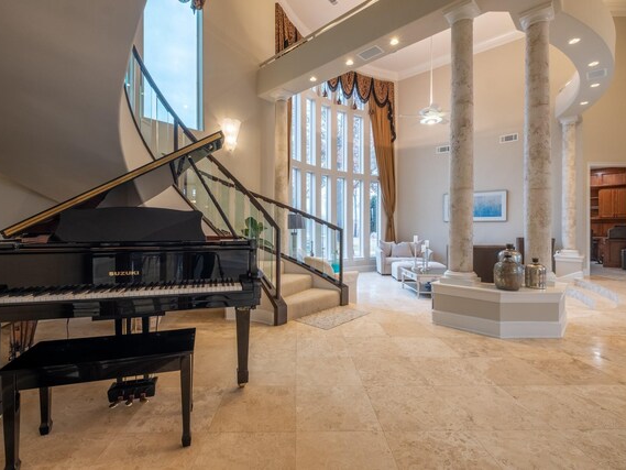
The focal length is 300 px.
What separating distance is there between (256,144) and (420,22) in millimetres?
3657

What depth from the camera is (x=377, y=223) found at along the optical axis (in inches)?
388

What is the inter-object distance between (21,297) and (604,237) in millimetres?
12864

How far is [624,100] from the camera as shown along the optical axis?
713 cm

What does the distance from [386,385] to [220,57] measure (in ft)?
20.1

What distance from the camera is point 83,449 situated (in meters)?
1.60

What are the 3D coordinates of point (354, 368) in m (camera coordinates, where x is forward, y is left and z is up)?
(2.61, -0.35, -1.14)

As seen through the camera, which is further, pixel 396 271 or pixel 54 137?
pixel 396 271

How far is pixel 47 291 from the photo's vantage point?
65.7 inches

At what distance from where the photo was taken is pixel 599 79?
5418 mm

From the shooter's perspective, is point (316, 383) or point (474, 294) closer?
point (316, 383)

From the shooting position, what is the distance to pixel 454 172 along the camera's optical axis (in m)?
3.78

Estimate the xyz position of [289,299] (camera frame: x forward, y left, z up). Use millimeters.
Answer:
(4088, 322, -880)

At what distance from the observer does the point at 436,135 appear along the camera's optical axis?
917 centimetres

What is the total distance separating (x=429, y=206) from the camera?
9.33m

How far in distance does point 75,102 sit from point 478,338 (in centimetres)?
448

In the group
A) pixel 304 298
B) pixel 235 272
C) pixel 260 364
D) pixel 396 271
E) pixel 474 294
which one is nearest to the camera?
pixel 235 272

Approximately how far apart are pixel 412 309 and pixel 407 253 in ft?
14.3

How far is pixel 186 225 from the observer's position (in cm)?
219

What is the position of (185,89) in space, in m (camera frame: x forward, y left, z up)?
(5.46, 2.35, 2.67)

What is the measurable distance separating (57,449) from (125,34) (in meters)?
2.57

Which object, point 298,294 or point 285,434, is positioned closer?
point 285,434

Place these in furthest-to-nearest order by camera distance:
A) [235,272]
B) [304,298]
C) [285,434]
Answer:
[304,298] > [235,272] > [285,434]
